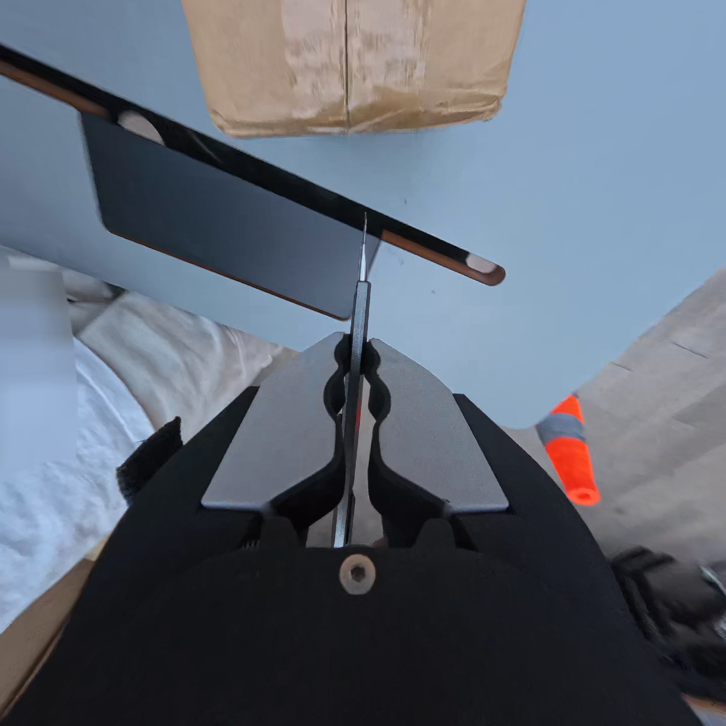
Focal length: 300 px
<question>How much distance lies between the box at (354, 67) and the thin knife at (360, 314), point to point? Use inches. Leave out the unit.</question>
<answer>3.1</answer>
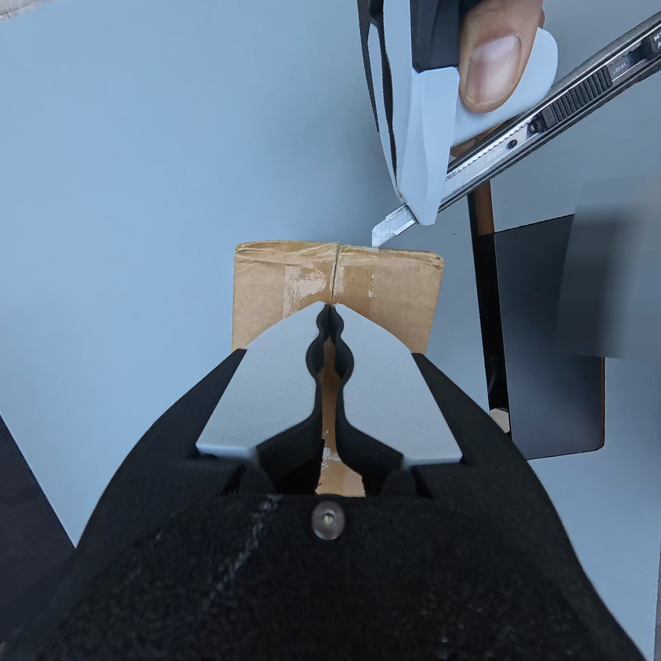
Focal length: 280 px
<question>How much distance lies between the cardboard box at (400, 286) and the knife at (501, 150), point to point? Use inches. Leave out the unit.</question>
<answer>2.8</answer>
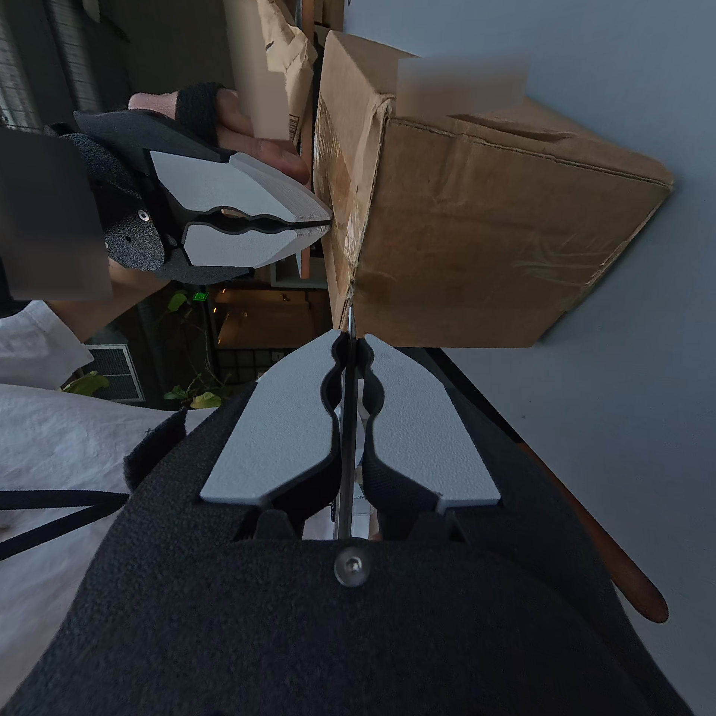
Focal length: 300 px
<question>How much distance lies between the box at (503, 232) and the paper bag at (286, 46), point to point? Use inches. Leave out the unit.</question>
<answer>38.3</answer>
